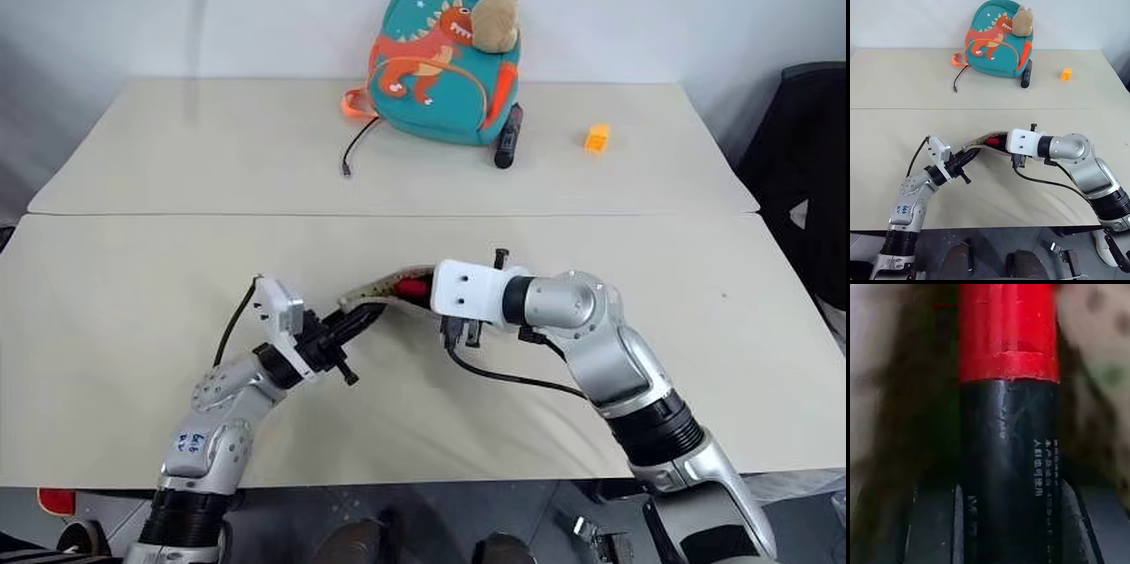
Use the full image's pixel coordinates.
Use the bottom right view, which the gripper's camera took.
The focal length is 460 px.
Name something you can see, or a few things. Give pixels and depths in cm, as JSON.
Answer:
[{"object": "red-and-black marker", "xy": [1009, 387], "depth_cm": 7.8}]

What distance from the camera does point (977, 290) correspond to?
0.082 metres

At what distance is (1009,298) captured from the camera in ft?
0.261

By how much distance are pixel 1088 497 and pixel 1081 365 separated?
0.030 m

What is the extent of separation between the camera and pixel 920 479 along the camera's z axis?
8.1 centimetres

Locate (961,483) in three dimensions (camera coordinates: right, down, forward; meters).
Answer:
(-0.005, 0.011, 0.080)

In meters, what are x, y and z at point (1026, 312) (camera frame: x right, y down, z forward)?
(0.006, -0.019, 0.080)

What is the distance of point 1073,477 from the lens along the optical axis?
0.080 m

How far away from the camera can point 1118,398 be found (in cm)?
8.9

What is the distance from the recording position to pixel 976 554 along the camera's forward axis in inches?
3.00

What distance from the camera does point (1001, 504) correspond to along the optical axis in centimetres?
7.6

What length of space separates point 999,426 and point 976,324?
19 millimetres

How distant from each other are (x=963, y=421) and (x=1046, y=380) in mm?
17

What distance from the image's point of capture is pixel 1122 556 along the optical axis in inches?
2.53
